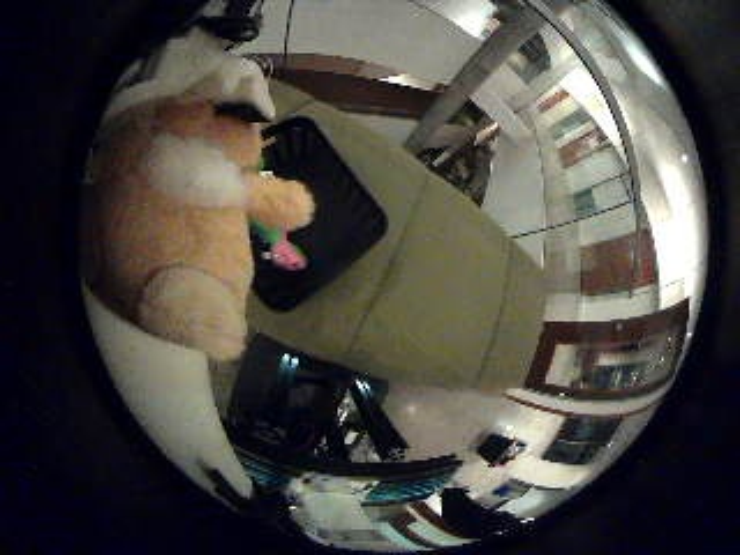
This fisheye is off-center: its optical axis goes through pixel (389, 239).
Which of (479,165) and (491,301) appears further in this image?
(479,165)

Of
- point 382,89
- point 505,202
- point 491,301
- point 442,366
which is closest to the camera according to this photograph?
point 442,366

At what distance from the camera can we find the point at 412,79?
4235 mm

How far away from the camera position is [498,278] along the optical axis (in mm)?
688

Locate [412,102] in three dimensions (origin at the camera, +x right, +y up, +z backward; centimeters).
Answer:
(64.4, 410.6, -445.8)

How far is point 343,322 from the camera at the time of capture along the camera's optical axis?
42.3 cm

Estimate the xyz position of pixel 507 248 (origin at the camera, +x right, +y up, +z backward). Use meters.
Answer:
(0.574, -0.057, -0.761)

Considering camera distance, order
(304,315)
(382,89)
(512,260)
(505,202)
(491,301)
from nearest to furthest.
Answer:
1. (304,315)
2. (491,301)
3. (512,260)
4. (505,202)
5. (382,89)

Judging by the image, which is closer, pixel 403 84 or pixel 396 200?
pixel 396 200

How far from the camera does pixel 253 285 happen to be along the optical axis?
0.826ft

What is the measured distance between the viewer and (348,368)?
0.477 meters

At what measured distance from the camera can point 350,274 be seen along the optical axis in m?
0.456

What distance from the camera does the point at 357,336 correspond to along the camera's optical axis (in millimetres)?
430

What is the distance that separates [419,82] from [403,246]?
629.8 cm

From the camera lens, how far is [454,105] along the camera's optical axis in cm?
357.1

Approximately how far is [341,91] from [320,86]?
2.024 ft

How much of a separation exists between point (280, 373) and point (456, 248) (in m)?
0.668

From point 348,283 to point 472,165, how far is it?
19.490 ft

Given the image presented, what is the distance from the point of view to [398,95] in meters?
4.304

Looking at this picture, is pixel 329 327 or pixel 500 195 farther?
pixel 500 195

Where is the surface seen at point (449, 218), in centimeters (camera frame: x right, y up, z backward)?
(22.2, 7.1, -64.1)

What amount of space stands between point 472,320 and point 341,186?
25.66 inches

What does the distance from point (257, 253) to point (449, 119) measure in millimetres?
6087
